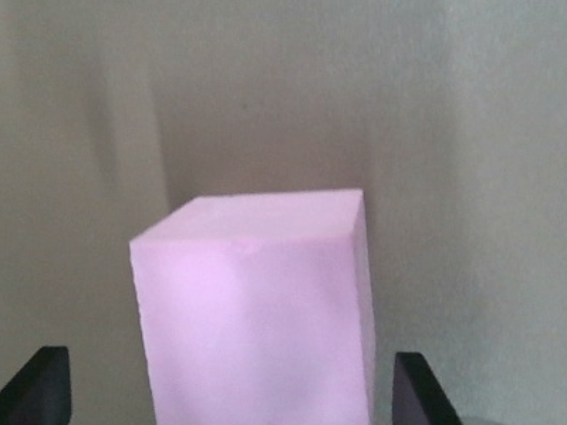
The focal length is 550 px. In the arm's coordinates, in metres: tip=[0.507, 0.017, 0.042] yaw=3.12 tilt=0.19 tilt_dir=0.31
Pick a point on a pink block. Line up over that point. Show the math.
Pink block: pixel (252, 280)
Going straight down, the gripper lands at: (232, 380)
Offset right in the image ≈ 0.009 m
Offset up in the image ≈ 0.036 m
Image right, in the arm's axes = (cos(yaw), sin(yaw)) = (cos(3.12), sin(3.12)) = (-1.000, 0.022)
Image up, in the arm's axes = (-sin(yaw), cos(yaw)) = (-0.022, -1.000)
Move = offset right × image right + offset up × image up = 0.009 × (-1.000, 0.022) + 0.036 × (-0.022, -1.000) = (-0.010, -0.036) m
Goal = tip + move = (0.507, 0.017) + (-0.010, -0.036) = (0.497, -0.019) m
Length of the move = √((-0.010)² + (-0.036)²) = 0.037 m
Lined up before the move (within 0.02 m)? 0.037 ≥ 0.02, so no
